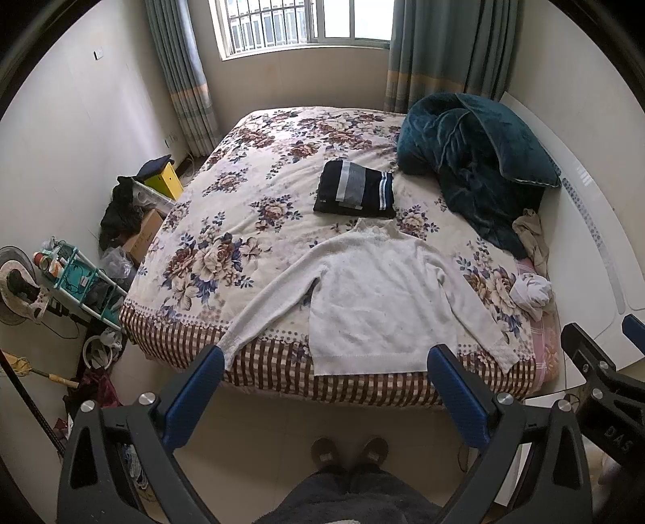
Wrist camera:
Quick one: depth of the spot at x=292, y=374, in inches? I'd say 21.3in.
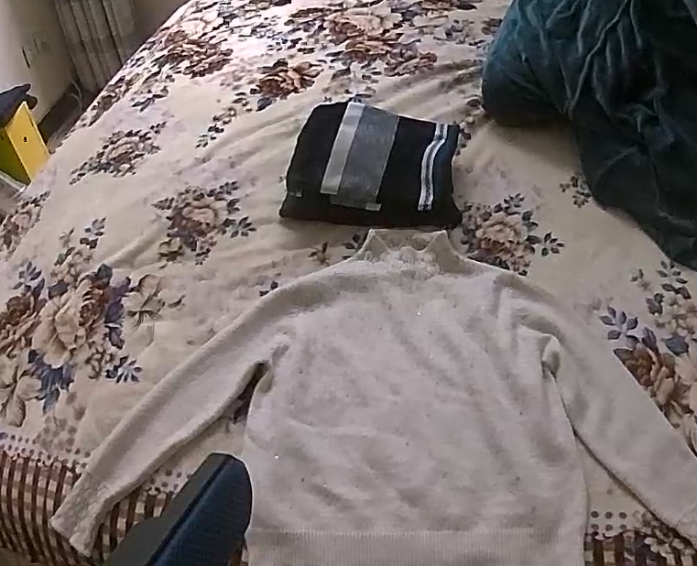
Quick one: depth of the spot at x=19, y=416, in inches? I'd say 26.9in.
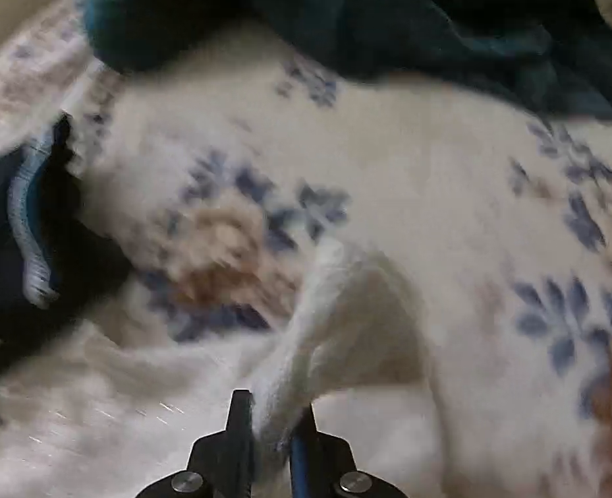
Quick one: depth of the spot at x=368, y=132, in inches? I'd say 13.4in.
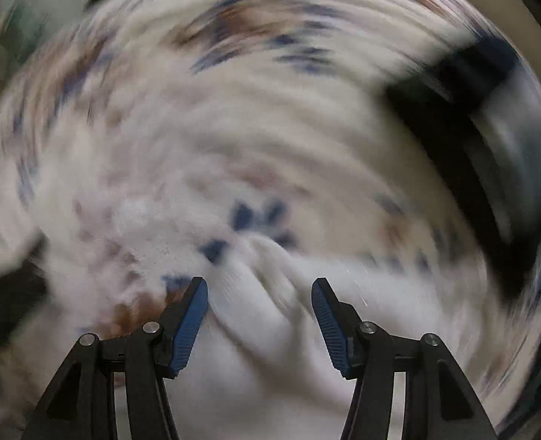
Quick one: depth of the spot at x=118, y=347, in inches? I'd say 2.4in.
